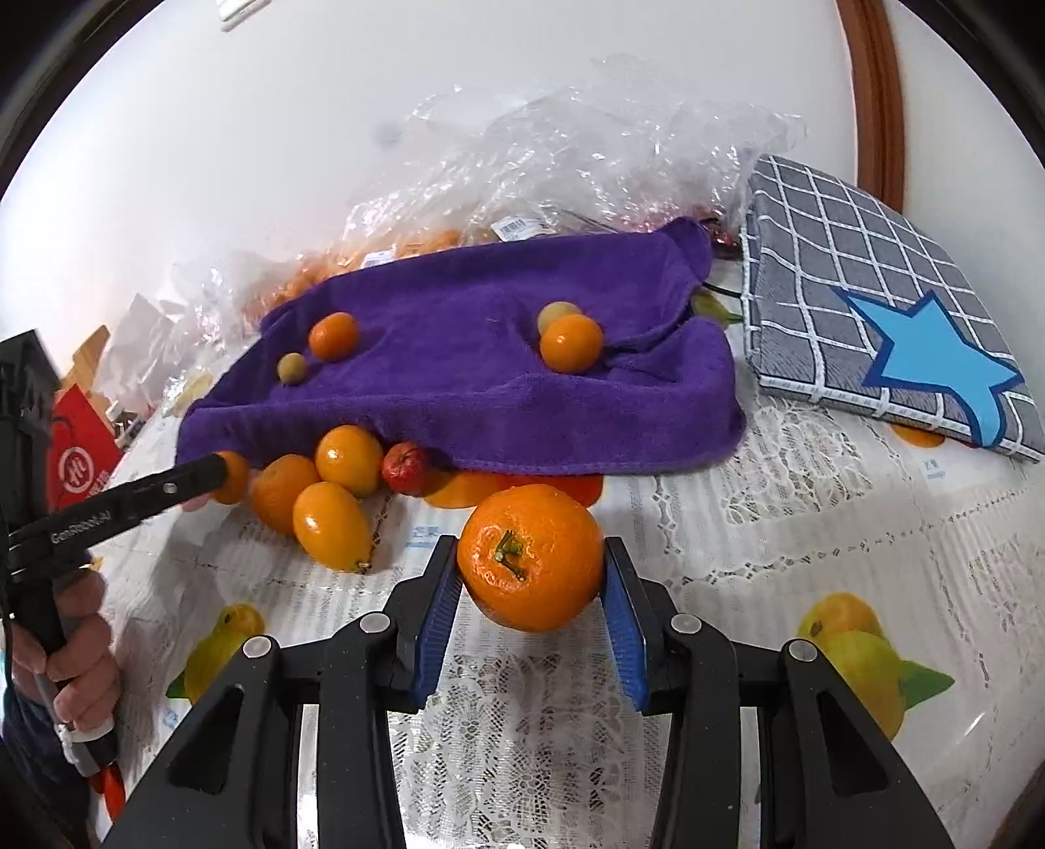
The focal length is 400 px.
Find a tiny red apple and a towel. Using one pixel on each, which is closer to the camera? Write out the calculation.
Tiny red apple: at (404, 469), depth: about 16.9 cm
Towel: at (444, 369), depth: about 23.8 cm
Depths: 16.9 < 23.8
Closer: tiny red apple
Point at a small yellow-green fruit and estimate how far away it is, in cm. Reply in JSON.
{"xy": [560, 307], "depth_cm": 22.1}
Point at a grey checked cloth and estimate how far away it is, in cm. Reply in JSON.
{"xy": [814, 234], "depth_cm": 23.0}
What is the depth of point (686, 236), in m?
0.26
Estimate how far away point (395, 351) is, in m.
0.27
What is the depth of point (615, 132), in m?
0.27
